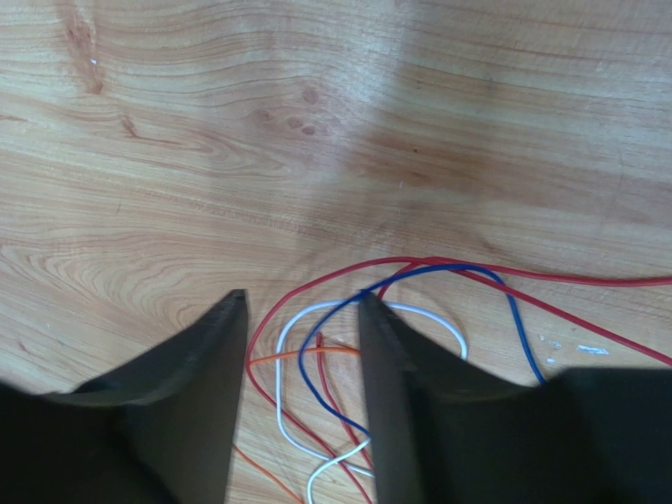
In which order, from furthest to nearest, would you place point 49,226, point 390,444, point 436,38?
point 49,226
point 436,38
point 390,444

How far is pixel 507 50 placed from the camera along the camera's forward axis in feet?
0.399

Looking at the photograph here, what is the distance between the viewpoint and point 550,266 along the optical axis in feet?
0.483

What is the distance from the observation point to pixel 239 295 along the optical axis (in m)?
0.139

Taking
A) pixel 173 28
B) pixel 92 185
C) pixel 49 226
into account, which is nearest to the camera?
pixel 173 28

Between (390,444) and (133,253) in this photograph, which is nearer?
(390,444)

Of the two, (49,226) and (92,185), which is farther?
(49,226)

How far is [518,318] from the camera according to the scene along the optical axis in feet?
0.498

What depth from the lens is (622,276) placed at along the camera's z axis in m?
0.142

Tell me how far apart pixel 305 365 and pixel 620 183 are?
0.456 ft

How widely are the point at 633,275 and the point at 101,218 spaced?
0.209 meters

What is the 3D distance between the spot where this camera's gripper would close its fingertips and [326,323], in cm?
4.3

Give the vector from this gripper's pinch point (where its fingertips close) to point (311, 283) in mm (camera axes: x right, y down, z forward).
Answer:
(2, -4, 32)

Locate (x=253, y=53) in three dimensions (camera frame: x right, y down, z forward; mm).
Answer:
(-27, -64, 143)

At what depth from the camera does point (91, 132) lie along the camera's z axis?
0.179 metres

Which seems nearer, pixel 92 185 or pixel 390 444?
pixel 390 444

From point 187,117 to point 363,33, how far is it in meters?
0.071

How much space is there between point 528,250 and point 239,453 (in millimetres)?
186

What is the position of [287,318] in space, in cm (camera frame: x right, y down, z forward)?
(-2.2, 2.9, 19.5)

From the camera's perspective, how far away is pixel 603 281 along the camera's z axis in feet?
0.470

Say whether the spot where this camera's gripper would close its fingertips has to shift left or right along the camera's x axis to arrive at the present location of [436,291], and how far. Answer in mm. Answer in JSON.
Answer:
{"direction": "right", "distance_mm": 48}

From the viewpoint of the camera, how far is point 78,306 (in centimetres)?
24.3

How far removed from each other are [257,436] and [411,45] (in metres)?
0.210

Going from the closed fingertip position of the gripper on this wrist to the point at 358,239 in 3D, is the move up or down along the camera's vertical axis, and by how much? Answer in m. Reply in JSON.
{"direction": "up", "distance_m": 0.021}

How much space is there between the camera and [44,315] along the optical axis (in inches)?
10.23

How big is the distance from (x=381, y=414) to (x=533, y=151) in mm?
86

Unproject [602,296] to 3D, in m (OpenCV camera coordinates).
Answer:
(0.083, 0.014, 0.147)
